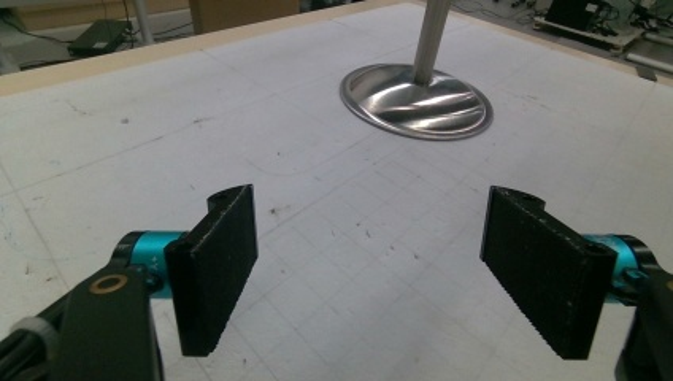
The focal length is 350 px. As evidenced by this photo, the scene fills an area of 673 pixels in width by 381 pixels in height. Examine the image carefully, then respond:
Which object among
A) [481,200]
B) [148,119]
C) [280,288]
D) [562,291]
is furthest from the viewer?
[148,119]

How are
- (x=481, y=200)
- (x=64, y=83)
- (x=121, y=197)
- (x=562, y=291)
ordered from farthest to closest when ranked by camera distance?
(x=64, y=83) → (x=481, y=200) → (x=121, y=197) → (x=562, y=291)

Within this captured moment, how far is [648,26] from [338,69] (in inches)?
134.18

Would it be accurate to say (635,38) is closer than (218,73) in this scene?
No

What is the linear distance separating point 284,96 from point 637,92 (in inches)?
16.32

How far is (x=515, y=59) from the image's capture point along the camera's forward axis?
1.480 feet

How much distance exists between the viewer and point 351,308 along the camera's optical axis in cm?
17.1

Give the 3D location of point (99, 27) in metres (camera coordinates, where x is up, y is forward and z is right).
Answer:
(0.890, 1.866, -1.298)

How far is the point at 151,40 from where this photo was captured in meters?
1.761

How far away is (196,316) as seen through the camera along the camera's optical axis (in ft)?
0.233

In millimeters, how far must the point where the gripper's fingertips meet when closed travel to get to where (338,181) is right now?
128

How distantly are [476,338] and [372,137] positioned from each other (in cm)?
17.1

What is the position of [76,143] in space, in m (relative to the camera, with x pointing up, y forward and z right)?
(0.034, 0.246, -0.187)

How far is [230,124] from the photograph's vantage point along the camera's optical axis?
281 mm

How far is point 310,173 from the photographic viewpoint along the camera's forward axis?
0.244 m

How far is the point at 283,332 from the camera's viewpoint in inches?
6.28

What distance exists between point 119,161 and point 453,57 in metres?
0.386

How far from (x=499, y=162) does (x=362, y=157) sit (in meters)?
0.111

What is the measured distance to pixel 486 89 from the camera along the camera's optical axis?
37.4 centimetres

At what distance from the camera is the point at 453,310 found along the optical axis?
0.576 feet

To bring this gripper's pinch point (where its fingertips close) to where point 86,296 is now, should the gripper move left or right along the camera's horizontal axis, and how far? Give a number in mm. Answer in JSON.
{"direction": "left", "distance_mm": 53}

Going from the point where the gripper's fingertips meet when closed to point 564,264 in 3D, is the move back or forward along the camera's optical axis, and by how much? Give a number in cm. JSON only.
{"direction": "back", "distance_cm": 3.9}

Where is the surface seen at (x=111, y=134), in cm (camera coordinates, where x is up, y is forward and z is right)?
(4.3, 25.8, -17.0)

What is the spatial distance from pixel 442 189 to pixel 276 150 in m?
0.125

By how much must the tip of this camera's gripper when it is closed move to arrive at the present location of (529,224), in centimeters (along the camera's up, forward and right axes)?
(-0.1, -2.7, 3.9)

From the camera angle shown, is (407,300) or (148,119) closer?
(407,300)

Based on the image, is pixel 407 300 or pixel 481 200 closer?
pixel 407 300
